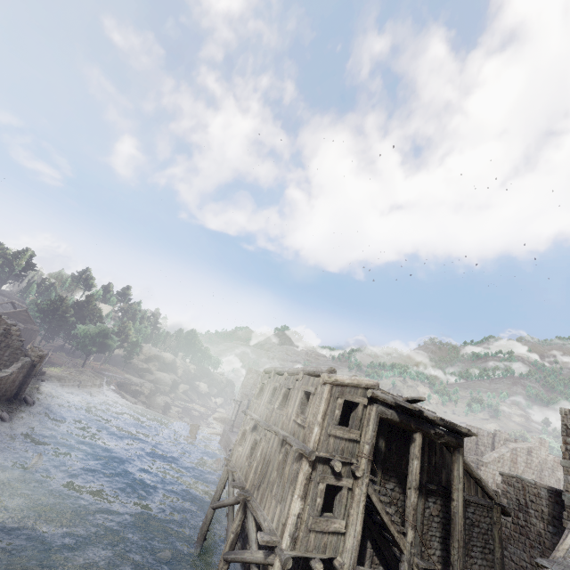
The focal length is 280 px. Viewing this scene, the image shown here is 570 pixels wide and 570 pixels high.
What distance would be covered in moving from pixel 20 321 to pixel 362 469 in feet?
219

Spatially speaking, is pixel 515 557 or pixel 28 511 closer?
pixel 28 511

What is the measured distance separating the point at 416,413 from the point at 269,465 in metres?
6.47

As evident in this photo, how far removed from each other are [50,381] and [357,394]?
4963 cm

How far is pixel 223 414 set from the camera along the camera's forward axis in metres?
60.5

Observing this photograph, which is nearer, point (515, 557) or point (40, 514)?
point (40, 514)

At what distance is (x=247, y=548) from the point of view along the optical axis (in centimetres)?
1513

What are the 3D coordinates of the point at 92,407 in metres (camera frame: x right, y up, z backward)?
(-26.94, -17.11, -39.81)

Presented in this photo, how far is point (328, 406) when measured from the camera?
10727 millimetres

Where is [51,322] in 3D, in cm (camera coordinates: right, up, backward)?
(-5793, -938, -7062)

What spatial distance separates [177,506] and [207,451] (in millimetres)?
17525

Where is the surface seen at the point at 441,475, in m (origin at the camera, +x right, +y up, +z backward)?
(7.59, -9.24, -13.84)

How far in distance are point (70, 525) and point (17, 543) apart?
2.78 m

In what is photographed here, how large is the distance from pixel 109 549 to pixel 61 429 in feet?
61.5

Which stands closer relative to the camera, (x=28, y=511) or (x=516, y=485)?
(x=28, y=511)

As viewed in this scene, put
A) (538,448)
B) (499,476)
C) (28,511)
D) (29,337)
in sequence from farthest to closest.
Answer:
1. (29,337)
2. (538,448)
3. (499,476)
4. (28,511)

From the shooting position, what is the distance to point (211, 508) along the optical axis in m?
16.1

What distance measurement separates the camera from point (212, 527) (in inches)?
737

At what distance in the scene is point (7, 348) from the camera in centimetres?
2903

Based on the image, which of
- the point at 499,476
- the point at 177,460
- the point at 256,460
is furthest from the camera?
the point at 499,476

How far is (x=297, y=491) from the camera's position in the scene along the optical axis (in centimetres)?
948

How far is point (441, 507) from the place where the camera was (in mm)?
13375

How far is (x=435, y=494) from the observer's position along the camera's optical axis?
13453mm
